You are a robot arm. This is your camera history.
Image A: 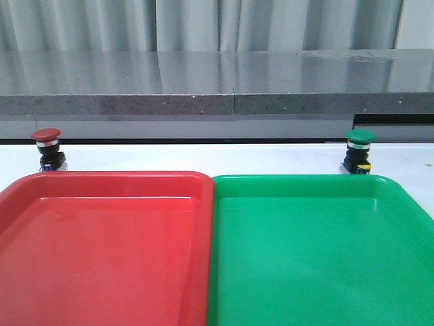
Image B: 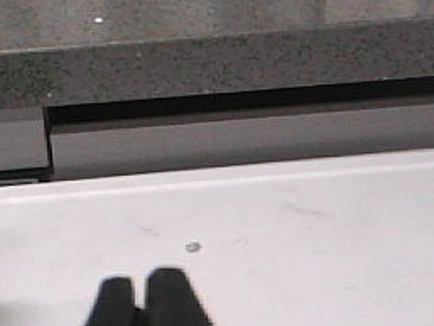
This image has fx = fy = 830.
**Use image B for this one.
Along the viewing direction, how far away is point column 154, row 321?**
98 mm

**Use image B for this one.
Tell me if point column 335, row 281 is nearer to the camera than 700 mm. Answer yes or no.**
Yes

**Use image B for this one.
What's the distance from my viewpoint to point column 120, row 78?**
519 mm

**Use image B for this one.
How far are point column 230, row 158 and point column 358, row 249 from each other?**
126 mm

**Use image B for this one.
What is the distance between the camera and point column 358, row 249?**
484 mm

